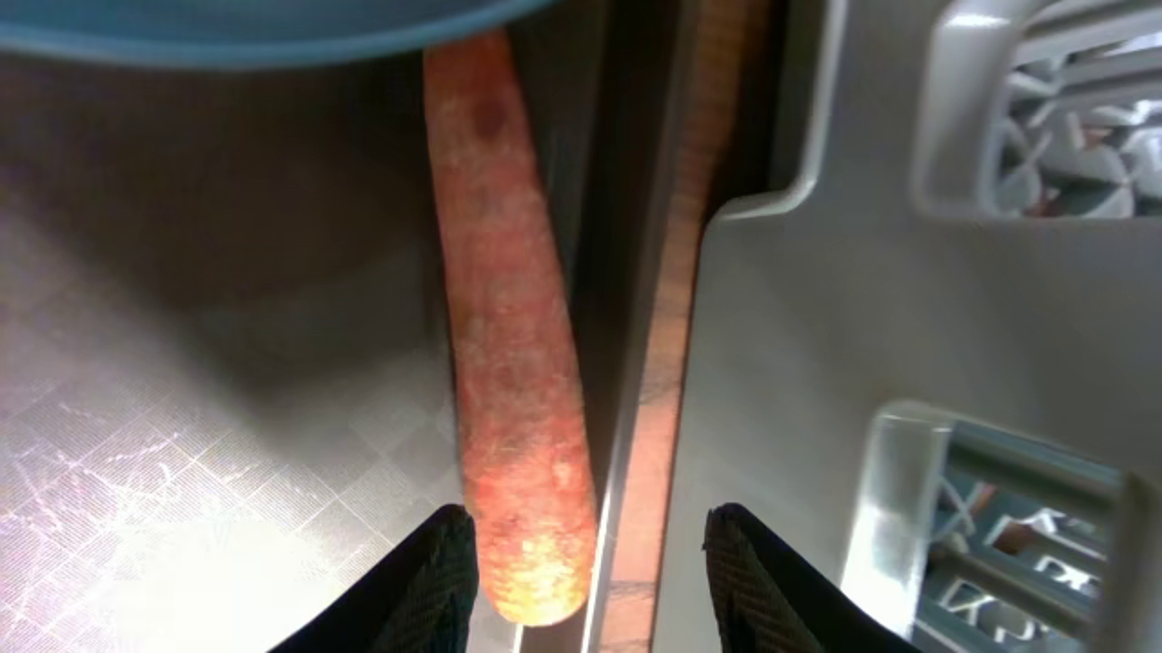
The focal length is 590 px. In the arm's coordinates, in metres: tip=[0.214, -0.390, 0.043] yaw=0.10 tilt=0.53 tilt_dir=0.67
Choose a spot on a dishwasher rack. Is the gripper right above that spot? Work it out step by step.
Dishwasher rack: pixel (854, 272)
Spot straight below the gripper: (529, 480)
Offset right in the image ~ 0.061 m
Offset up in the image ~ 0.040 m
Image right, in the arm's axes = (cos(yaw), sin(yaw)) = (cos(0.10), sin(0.10)) = (0.995, 0.100)
Image up, in the arm's axes = (-sin(yaw), cos(yaw)) = (-0.100, 0.995)
Move = offset right * image right + offset up * image up = 0.061 * (0.995, 0.100) + 0.040 * (-0.100, 0.995) = (0.057, 0.046) m
New position = tip + move = (0.214, -0.390) + (0.057, 0.046) = (0.271, -0.344) m
Length of the move = sqrt(0.057**2 + 0.046**2) = 0.073 m
Lined up (within 0.02 m)? 0.073 >= 0.02, so no
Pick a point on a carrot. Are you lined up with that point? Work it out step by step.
Carrot: pixel (512, 345)
Spot straight below the gripper: (529, 480)
Offset right in the image ~ -0.001 m
Offset up in the image ~ 0.026 m
Image right, in the arm's axes = (cos(yaw), sin(yaw)) = (cos(0.10), sin(0.10)) = (0.995, 0.100)
Image up, in the arm's axes = (-sin(yaw), cos(yaw)) = (-0.100, 0.995)
Move = offset right * image right + offset up * image up = -0.001 * (0.995, 0.100) + 0.026 * (-0.100, 0.995) = (-0.004, 0.026) m
New position = tip + move = (0.214, -0.390) + (-0.004, 0.026) = (0.210, -0.364) m
Length of the move = sqrt((-0.004)**2 + 0.026**2) = 0.026 m
Lined up (within 0.02 m)? 0.026 >= 0.02, so no
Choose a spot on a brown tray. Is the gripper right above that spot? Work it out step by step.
Brown tray: pixel (182, 418)
Spot straight below the gripper: (529, 480)
Offset right in the image ~ -0.059 m
Offset up in the image ~ 0.013 m
Image right, in the arm's axes = (cos(yaw), sin(yaw)) = (cos(0.10), sin(0.10)) = (0.995, 0.100)
Image up, in the arm's axes = (-sin(yaw), cos(yaw)) = (-0.100, 0.995)
Move = offset right * image right + offset up * image up = -0.059 * (0.995, 0.100) + 0.013 * (-0.100, 0.995) = (-0.060, 0.007) m
New position = tip + move = (0.214, -0.390) + (-0.060, 0.007) = (0.154, -0.383) m
Length of the move = sqrt((-0.060)**2 + 0.007**2) = 0.060 m
Lined up (within 0.02 m)? 0.060 >= 0.02, so no
